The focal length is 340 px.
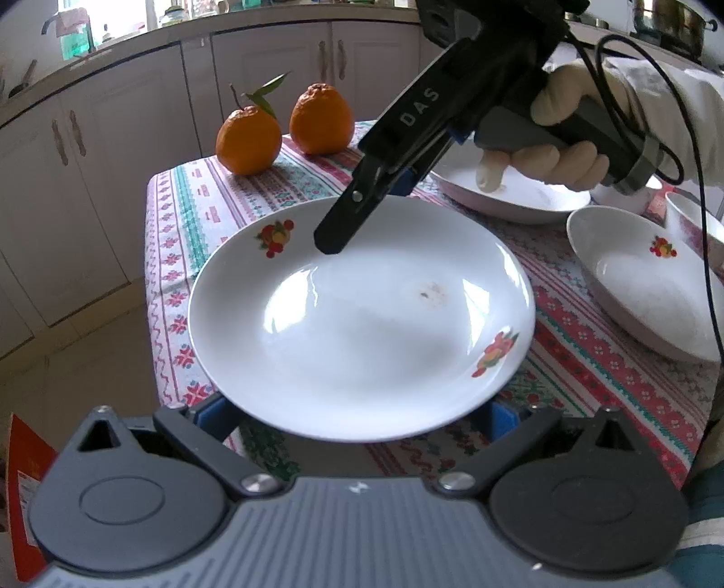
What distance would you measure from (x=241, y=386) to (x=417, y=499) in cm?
9.1

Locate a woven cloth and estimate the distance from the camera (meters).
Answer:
(190, 213), 0.294 meters

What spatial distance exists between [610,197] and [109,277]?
1.24 meters

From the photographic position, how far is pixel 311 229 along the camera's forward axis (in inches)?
8.77

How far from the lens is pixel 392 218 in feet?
0.73

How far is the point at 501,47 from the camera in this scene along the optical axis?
0.12 meters

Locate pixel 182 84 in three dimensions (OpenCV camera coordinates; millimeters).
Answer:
(-485, -606, 687)

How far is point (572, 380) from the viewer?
155 mm

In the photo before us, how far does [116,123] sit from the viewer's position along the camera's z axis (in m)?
0.64

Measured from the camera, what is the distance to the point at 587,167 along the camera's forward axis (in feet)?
0.47

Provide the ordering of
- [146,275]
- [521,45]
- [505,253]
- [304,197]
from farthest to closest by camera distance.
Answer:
1. [304,197]
2. [146,275]
3. [505,253]
4. [521,45]

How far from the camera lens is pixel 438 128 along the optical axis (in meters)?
0.14

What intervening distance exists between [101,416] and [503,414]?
0.415 feet

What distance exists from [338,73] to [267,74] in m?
0.25

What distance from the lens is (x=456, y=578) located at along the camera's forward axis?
0.120 ft

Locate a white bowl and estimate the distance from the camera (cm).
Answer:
[647, 290], 20.0 cm

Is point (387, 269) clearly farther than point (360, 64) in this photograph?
No

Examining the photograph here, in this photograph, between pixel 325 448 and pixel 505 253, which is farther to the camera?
pixel 505 253

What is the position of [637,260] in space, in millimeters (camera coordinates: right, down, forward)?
(253, -40, 226)
